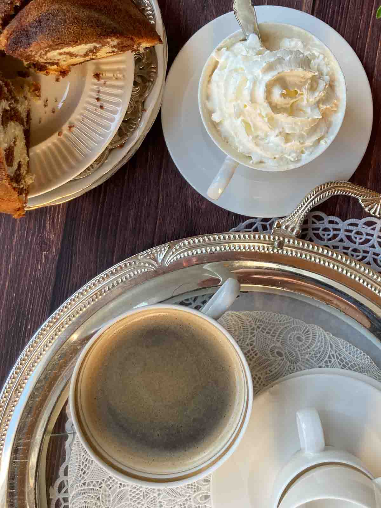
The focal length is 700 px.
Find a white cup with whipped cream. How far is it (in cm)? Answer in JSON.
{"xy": [270, 100], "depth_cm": 46.6}
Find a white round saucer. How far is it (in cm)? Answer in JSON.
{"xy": [248, 179], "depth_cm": 50.6}
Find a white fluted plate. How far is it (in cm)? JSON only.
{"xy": [78, 115], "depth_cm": 49.6}
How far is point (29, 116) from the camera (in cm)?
51.2
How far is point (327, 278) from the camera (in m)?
0.477
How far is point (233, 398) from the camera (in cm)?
44.9
